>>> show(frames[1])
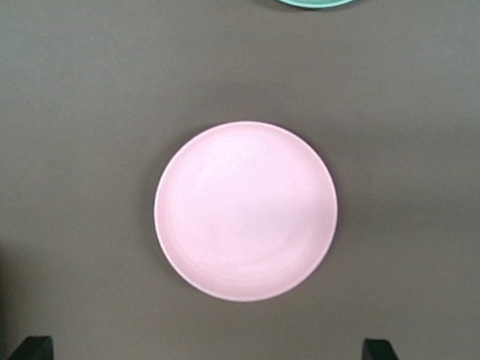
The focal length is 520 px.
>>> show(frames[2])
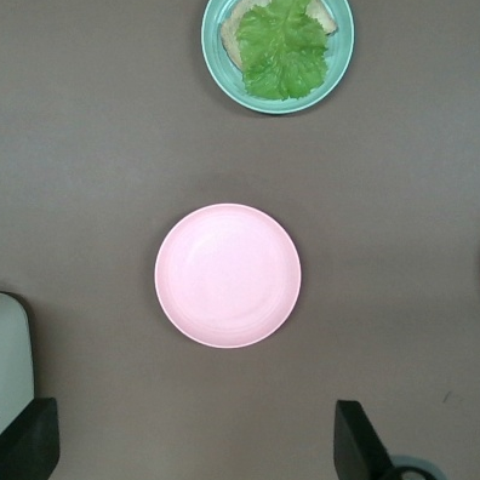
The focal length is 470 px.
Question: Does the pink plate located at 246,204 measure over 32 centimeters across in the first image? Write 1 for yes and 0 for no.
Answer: 0

